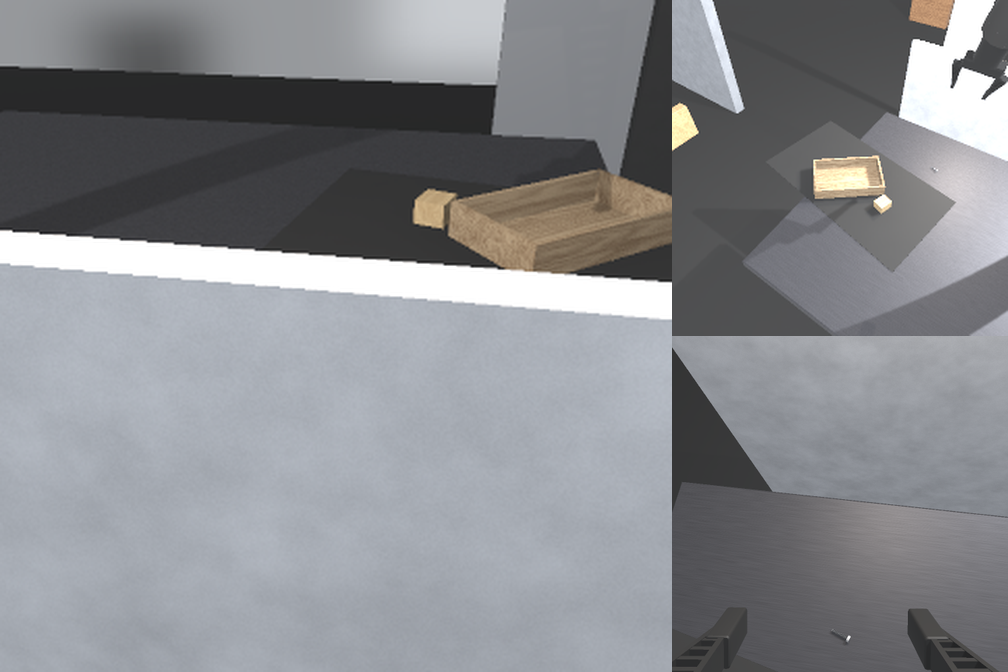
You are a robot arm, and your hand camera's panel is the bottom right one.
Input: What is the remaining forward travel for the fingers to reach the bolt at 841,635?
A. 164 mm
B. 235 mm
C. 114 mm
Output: B
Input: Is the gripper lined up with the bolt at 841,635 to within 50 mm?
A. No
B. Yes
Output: A
